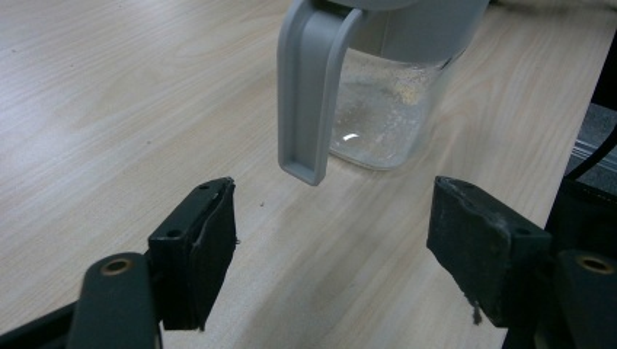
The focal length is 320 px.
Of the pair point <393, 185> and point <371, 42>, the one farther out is point <393, 185>.
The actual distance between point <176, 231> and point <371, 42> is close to 0.094 m.
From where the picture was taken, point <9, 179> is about 0.164 m away.
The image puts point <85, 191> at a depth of 0.161 m.
